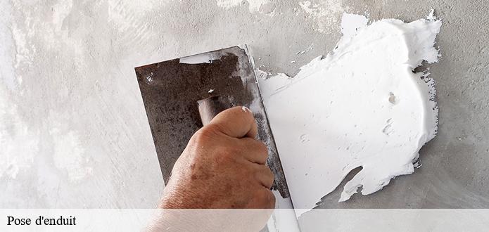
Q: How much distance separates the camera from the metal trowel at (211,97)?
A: Roughly 33.1 inches
